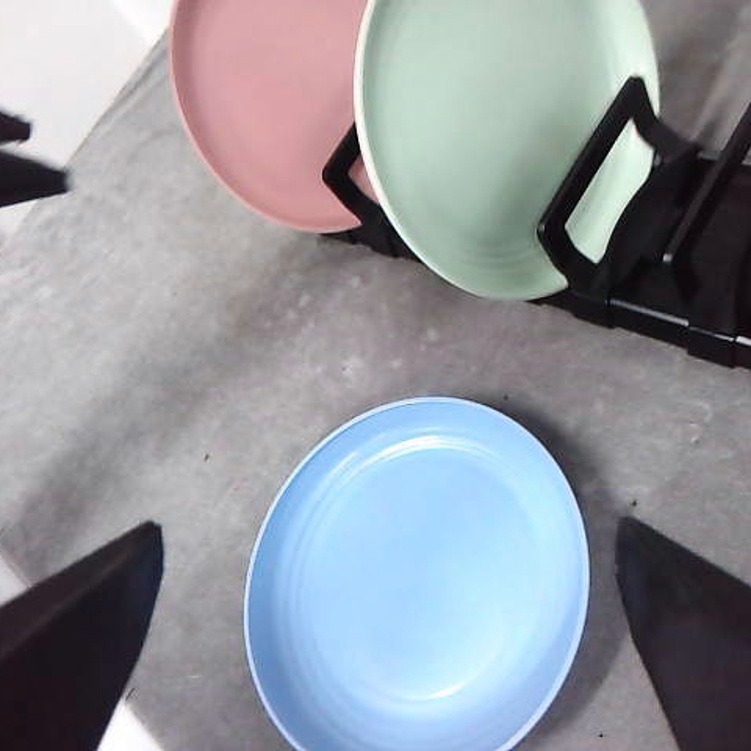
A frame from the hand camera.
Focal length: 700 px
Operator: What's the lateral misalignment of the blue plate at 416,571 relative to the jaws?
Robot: right: 1.4 centimeters
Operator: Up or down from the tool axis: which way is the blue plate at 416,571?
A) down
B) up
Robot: A) down
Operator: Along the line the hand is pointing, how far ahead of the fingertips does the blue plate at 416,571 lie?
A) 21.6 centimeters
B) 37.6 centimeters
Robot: A) 21.6 centimeters
